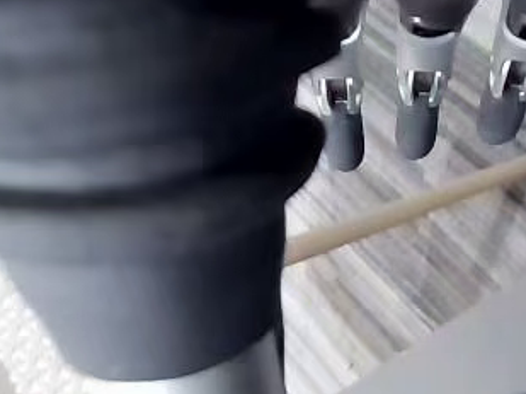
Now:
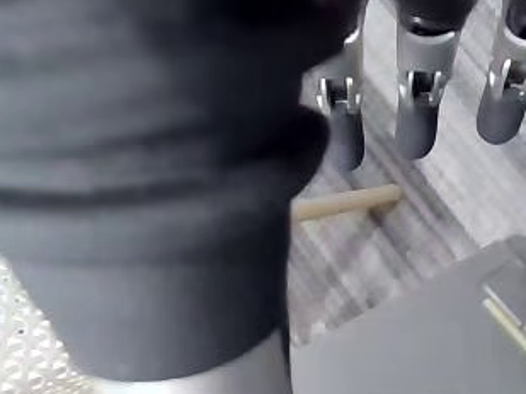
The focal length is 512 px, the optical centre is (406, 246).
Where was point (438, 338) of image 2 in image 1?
out of view
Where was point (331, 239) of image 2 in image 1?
[471, 234]
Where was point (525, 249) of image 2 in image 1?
out of view
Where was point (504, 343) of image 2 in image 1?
out of view
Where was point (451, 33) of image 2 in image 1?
on the gripper
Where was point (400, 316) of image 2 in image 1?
out of view
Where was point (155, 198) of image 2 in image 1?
on the gripper
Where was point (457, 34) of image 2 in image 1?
on the gripper
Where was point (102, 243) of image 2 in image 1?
on the gripper
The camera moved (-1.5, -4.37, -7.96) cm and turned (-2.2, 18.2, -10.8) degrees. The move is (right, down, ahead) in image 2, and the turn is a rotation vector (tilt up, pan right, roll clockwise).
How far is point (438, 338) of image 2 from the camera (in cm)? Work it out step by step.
In image 1: out of view, so can't triangulate
Depth by eye ≈ 49.0 cm
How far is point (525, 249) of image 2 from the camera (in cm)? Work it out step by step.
In image 1: out of view, so can't triangulate
Depth by eye ≈ 64.4 cm
